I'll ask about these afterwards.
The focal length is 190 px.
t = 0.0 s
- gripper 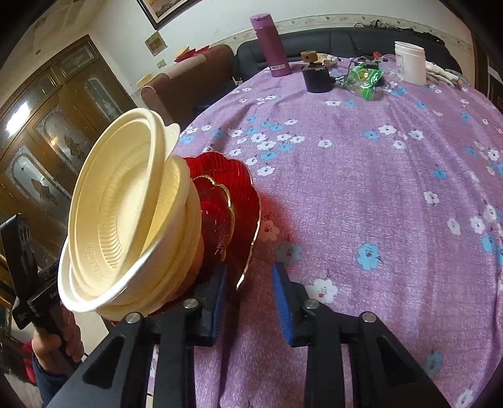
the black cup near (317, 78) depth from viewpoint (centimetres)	30
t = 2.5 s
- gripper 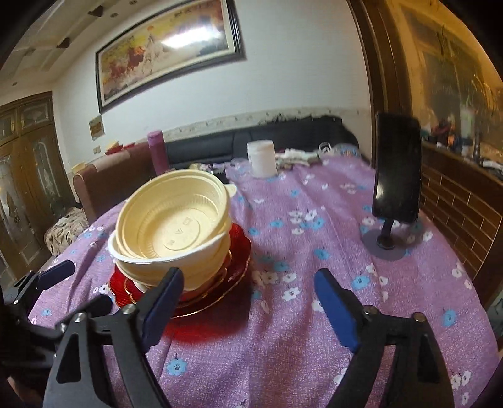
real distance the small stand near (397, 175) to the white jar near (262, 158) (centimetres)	41
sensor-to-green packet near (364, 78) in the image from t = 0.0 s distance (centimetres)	24
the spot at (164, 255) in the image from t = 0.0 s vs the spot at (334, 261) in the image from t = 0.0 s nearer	spot at (164, 255) in the image from t = 0.0 s
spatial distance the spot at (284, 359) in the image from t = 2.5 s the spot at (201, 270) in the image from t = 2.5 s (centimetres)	12
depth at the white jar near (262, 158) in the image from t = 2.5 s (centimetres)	56
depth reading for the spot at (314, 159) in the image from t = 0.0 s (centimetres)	21
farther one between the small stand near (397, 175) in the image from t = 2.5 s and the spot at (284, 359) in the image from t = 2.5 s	small stand near (397, 175) in the image from t = 2.5 s
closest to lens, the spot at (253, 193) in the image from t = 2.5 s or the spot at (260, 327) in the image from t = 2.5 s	spot at (260, 327) in the image from t = 2.5 s
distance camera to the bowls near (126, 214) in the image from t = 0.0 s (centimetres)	16
